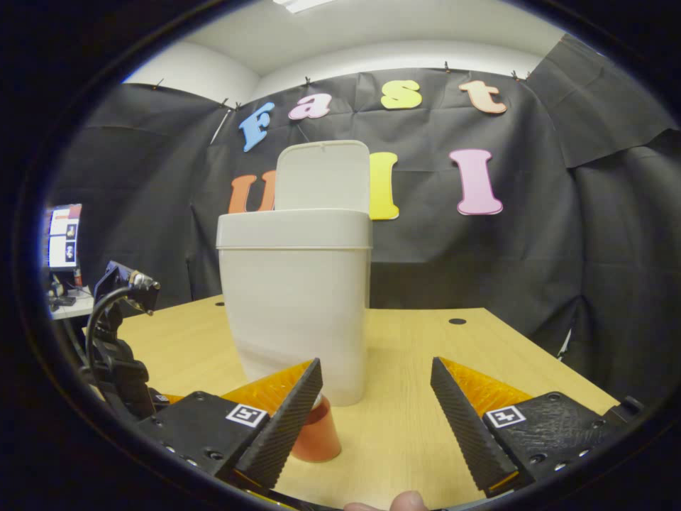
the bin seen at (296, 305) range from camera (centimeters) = 24.4
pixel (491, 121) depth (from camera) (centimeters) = 60.5
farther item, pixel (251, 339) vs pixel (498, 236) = pixel (498, 236)
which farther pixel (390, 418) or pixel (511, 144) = pixel (511, 144)
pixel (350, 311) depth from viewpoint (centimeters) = 24.8
